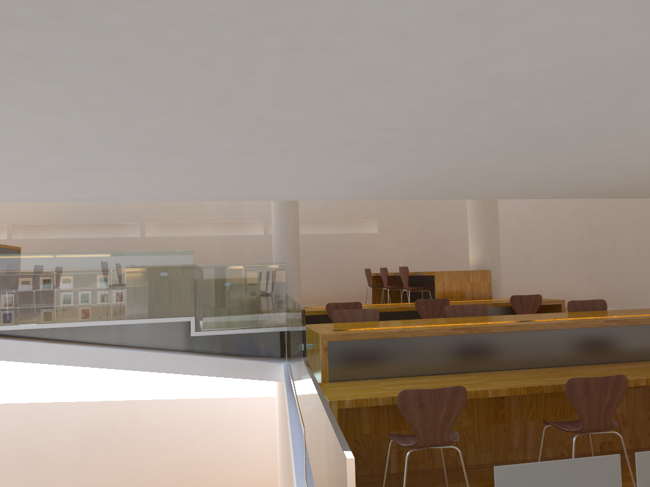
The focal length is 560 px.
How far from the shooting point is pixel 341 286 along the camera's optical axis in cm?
1067

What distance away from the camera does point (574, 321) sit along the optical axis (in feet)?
13.2

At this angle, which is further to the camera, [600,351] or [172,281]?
[172,281]

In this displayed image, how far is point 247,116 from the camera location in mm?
842

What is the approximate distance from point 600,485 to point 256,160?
5.32 feet

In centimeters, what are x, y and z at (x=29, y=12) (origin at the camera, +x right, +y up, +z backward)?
(-26, 20, -50)

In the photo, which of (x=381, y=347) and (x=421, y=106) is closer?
(x=421, y=106)

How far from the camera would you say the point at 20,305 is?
6.05 metres

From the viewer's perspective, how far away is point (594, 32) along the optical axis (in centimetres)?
58

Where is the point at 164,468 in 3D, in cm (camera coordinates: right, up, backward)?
(-282, -397, -991)

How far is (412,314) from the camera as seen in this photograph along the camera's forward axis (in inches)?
277

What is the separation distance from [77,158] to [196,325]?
562 cm

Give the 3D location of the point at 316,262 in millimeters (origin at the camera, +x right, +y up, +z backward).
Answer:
(-162, -365, -10609)

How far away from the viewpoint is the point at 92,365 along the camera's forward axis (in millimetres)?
6166

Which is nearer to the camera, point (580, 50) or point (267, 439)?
point (580, 50)

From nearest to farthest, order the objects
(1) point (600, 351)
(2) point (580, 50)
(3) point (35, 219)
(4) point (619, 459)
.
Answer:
(2) point (580, 50)
(4) point (619, 459)
(1) point (600, 351)
(3) point (35, 219)

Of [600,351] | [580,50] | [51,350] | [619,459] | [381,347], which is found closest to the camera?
[580,50]

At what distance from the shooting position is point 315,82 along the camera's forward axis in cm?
70

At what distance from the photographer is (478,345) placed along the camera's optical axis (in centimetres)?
388

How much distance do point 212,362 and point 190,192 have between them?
5245 mm

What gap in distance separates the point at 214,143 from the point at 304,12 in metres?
0.52

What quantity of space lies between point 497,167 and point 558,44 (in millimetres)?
745

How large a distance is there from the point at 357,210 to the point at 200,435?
501 centimetres
